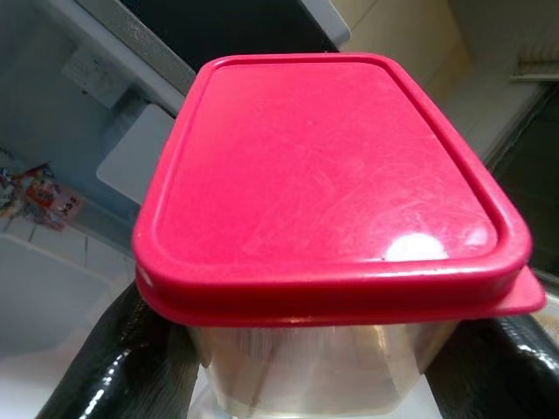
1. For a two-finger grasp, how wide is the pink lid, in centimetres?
~5.9 centimetres
